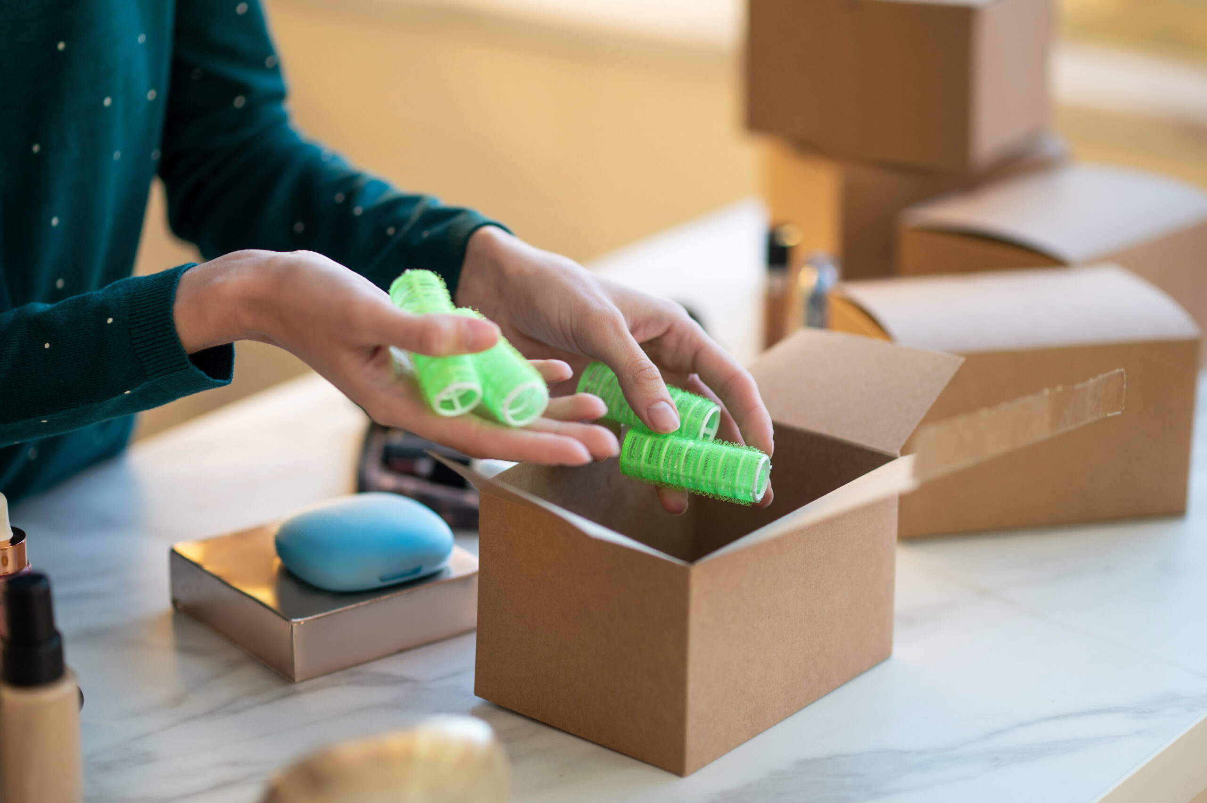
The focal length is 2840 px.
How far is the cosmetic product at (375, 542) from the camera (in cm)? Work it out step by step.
Opposite edges: (280, 558), (447, 525)
Actual span ≈ 8.0 cm
Span in pixels = √((447 - 280)² + (558 - 525)²) = 170 px
Depth = focal length × actual span / span in pixels = 2840 × 8.0 / 170 = 133.6 cm
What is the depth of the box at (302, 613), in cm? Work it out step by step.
Opposite edges: (172, 601), (477, 601)
Actual span ≈ 14.5 cm
Span in pixels = 477 - 172 = 305 px
Depth = focal length × actual span / span in pixels = 2840 × 14.5 / 305 = 135.0 cm
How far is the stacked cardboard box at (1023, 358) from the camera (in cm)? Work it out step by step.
Opposite edges: (832, 326), (1198, 328)
Actual span ≈ 19.5 cm
Span in pixels = √((1198 - 832)² + (328 - 326)²) = 366 px
Depth = focal length × actual span / span in pixels = 2840 × 19.5 / 366 = 151.3 cm
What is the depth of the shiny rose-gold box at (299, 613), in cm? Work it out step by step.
Opposite edges: (169, 576), (477, 620)
Actual span ≈ 14.8 cm
Span in pixels = √((477 - 169)² + (620 - 576)²) = 311 px
Depth = focal length × actual span / span in pixels = 2840 × 14.8 / 311 = 135.2 cm
